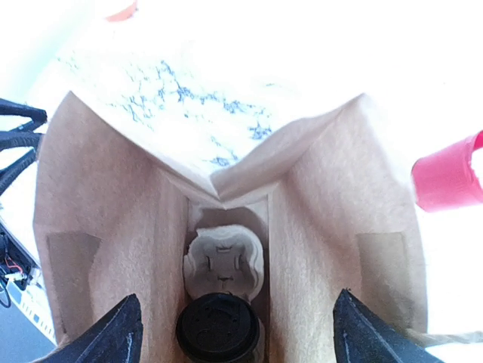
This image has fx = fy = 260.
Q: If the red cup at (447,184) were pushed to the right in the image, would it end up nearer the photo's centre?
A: no
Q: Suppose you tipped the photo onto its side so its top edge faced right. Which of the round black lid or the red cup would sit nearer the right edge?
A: the red cup
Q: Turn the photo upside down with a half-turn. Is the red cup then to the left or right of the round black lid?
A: left
